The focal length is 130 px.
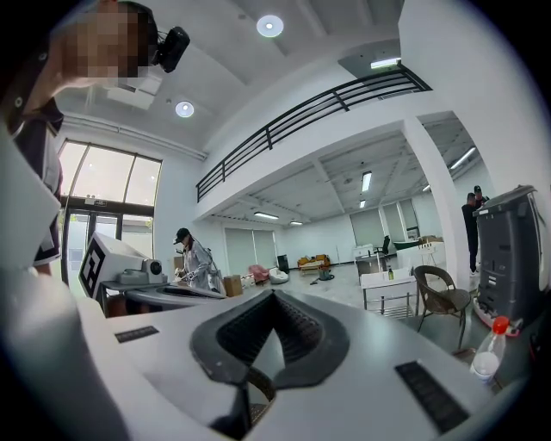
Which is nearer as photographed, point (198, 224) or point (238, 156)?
point (238, 156)

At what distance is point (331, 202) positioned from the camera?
14.585 feet

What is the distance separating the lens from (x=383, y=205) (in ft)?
15.054

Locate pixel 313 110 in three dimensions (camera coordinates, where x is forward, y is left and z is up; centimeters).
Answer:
(181.3, -68.0, 203.1)

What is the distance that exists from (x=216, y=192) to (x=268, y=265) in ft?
13.753

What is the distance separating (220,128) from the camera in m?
3.168

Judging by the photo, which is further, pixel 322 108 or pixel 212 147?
pixel 212 147

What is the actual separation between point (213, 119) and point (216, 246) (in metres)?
4.159

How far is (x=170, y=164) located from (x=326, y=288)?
604.0 cm

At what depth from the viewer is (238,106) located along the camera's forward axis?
280.4cm

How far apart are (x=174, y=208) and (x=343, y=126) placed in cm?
428.8

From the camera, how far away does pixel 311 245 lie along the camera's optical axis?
601.5 cm

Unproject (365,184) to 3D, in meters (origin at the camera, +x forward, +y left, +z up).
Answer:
(2.678, -2.154, 0.976)

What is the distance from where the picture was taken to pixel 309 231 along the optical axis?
6068 mm

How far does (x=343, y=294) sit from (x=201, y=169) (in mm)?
5669

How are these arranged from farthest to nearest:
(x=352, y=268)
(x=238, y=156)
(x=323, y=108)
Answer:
(x=352, y=268) → (x=238, y=156) → (x=323, y=108)

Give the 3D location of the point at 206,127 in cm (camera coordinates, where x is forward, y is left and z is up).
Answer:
(349.5, 233.5, 330.6)

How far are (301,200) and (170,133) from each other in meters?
4.899

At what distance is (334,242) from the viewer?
17.812ft

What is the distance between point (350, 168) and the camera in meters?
2.486

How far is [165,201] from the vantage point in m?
3.017

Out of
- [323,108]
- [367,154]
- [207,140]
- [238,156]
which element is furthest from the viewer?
[207,140]

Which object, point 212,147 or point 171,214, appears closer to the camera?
point 171,214
